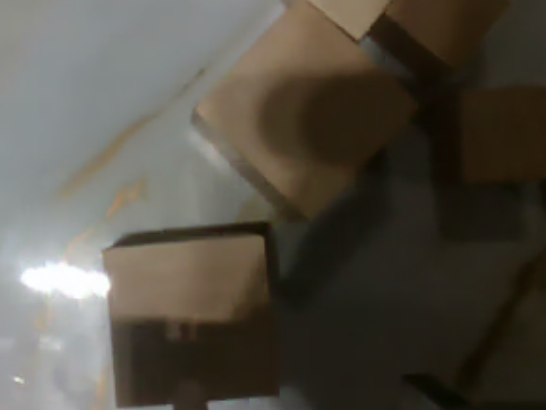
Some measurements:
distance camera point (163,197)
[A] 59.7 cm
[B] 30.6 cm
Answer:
B
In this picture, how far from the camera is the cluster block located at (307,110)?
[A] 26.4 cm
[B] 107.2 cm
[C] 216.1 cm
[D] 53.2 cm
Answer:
A
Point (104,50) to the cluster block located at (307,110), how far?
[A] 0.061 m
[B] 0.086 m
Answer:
B
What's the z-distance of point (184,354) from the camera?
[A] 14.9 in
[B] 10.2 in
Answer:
B
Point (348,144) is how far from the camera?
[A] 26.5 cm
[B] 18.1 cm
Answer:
A
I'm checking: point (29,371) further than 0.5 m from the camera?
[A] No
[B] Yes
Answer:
A
